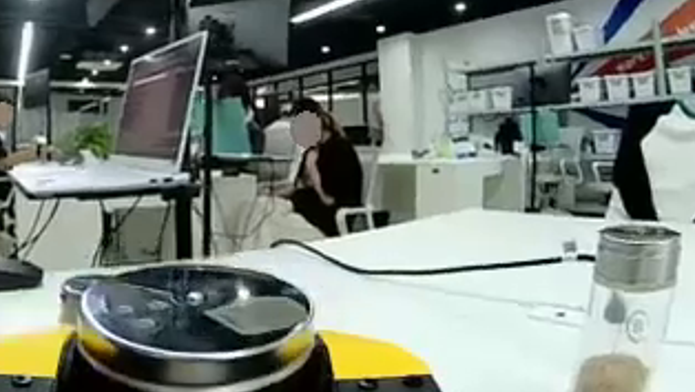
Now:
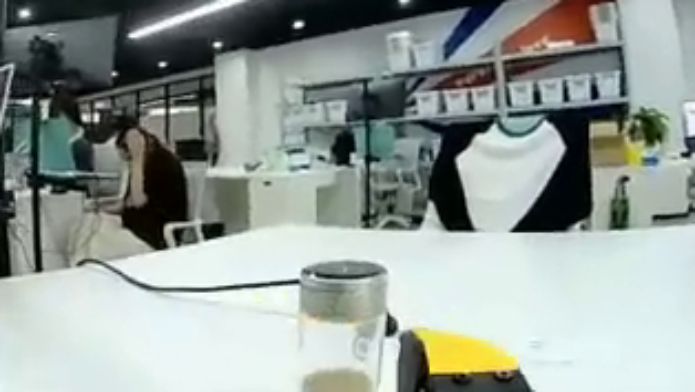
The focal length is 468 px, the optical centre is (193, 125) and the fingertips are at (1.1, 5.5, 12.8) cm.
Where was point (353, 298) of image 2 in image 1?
[653, 262]
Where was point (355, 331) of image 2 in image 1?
[636, 305]
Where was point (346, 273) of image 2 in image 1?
[645, 234]
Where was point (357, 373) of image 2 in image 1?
[631, 357]
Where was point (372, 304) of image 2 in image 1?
[668, 271]
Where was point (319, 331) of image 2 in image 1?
[606, 303]
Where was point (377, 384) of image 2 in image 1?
[651, 370]
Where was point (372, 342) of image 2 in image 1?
[650, 320]
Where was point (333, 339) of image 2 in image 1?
[612, 316]
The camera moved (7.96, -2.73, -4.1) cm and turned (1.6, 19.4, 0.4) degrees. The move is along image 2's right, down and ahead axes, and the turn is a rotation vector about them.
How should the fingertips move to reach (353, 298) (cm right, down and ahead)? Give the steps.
In image 1: (653, 262)
Lens distortion: too large to triangulate
Depth ~ 23.8 cm
Right of the camera ~ 8.9 cm
Down from the camera ~ 9.7 cm
From the fingertips = (right, down, depth) - fingertips = (8.9, 9.7, 23.8) - (1.1, 5.5, 12.8) = (7.8, 4.2, 11.0) cm
Between the fingers? no
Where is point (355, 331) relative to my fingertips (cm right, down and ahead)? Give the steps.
In image 1: (636, 305)
Lens distortion: too large to triangulate
Depth ~ 23.6 cm
Right of the camera ~ 9.2 cm
Down from the camera ~ 11.7 cm
From the fingertips = (right, down, depth) - fingertips = (9.2, 11.7, 23.6) - (1.1, 5.5, 12.8) = (8.1, 6.2, 10.8) cm
Between the fingers? no
